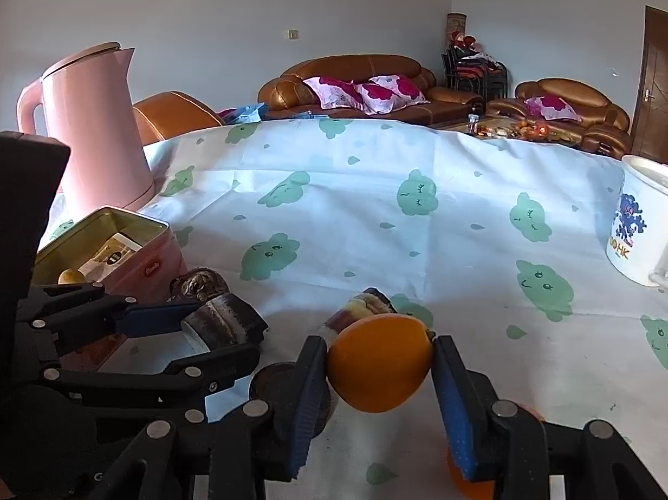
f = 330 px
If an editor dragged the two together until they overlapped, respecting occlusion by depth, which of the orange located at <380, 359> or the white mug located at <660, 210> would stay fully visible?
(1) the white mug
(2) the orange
2
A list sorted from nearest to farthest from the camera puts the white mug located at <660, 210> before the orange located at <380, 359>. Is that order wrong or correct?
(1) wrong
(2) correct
1
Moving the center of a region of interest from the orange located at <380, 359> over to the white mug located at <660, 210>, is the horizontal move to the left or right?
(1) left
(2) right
2
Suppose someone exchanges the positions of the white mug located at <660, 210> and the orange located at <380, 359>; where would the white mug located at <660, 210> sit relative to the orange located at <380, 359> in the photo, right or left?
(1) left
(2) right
1
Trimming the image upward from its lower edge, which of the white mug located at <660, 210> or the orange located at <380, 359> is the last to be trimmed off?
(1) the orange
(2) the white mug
2
